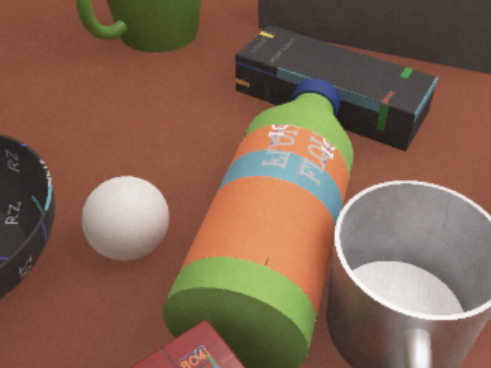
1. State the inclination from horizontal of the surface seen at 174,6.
approx. 85 deg
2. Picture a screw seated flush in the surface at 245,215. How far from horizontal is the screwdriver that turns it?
approx. 78 deg
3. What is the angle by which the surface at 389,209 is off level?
approx. 88 deg
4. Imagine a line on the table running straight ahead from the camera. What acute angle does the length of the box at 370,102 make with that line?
approx. 59 deg
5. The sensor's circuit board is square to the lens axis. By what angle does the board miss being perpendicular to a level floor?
approx. 45 deg
